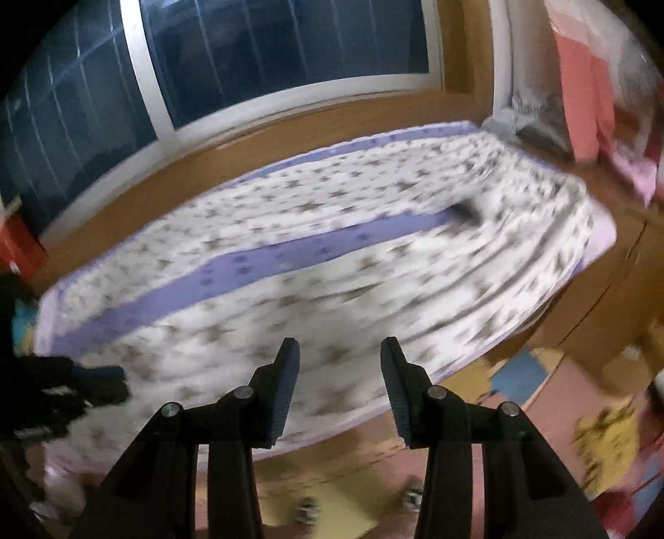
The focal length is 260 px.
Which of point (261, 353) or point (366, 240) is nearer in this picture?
point (261, 353)

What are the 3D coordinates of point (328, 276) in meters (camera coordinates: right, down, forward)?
(-0.005, -0.001, 0.211)

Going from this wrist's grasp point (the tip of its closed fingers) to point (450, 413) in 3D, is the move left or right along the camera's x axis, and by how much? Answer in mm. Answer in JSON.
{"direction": "right", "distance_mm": 33}

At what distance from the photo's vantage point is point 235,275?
22.8cm

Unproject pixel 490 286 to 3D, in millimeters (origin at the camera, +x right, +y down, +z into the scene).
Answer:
(127, 7, 182)

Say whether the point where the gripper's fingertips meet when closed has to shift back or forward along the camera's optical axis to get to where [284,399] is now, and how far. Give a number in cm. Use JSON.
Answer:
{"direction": "back", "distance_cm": 4.5}

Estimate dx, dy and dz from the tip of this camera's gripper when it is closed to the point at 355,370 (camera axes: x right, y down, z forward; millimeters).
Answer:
(12, 24, 30)

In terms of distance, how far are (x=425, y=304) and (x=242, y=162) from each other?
0.415m

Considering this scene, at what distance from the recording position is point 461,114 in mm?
498

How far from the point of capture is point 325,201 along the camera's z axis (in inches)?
11.23

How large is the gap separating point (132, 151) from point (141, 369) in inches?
20.21

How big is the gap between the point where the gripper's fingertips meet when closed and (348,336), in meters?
0.044

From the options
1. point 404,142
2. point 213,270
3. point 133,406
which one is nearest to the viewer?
point 133,406

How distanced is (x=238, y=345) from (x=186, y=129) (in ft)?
1.674

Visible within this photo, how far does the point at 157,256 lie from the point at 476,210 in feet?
1.276

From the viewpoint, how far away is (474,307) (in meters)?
0.175

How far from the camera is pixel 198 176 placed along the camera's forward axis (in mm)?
404

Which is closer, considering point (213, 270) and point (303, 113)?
point (213, 270)

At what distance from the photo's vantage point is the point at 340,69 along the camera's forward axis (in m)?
0.446

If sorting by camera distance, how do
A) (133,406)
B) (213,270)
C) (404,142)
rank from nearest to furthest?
(133,406) < (213,270) < (404,142)

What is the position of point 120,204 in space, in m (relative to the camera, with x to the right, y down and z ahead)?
(-0.428, -0.148, 0.360)

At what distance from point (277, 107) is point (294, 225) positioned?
1.279 feet

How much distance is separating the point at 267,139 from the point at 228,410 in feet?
1.533

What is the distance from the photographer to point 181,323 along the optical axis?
0.199 m

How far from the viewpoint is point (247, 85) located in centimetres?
40.9

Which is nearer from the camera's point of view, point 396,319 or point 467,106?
point 396,319

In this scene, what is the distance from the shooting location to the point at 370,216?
10.07 inches
